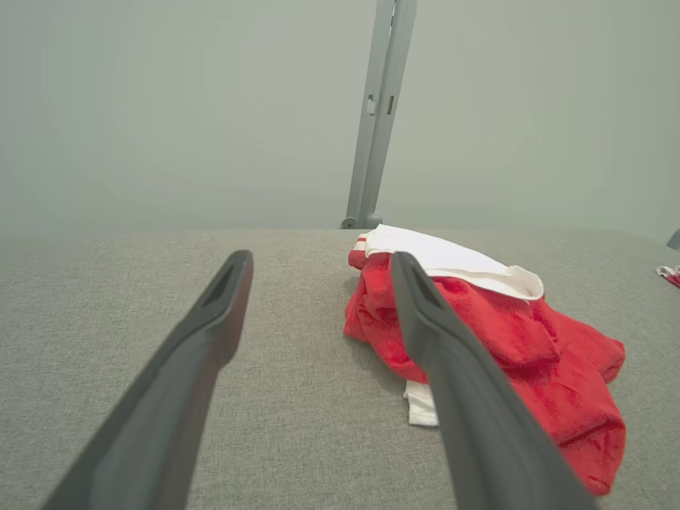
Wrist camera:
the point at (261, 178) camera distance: 0.59 meters.
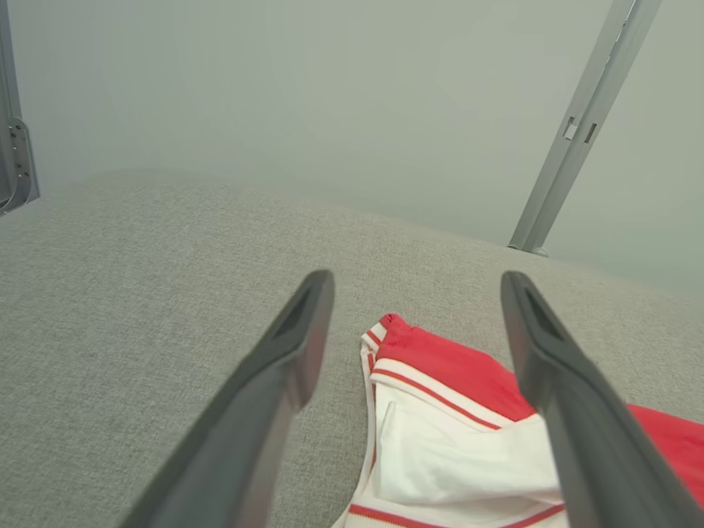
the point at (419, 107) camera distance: 0.61 meters.
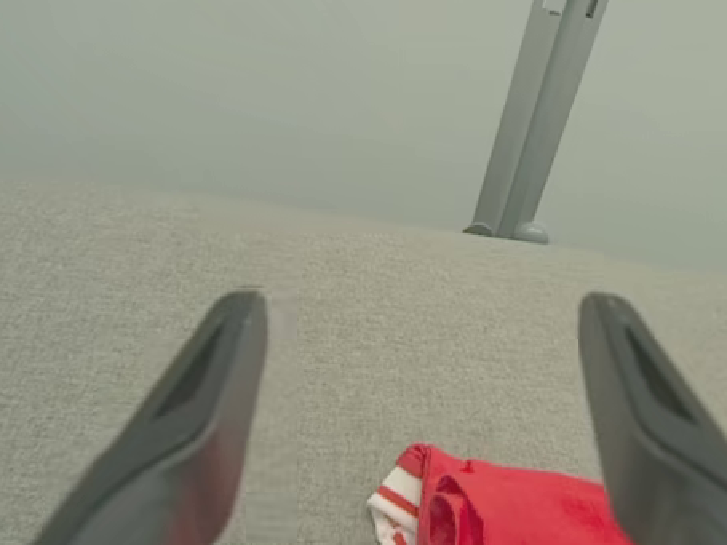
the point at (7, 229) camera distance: 0.38 meters.
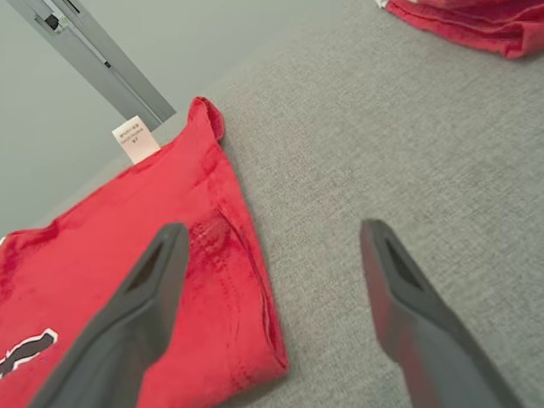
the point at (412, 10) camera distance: 0.28 meters.
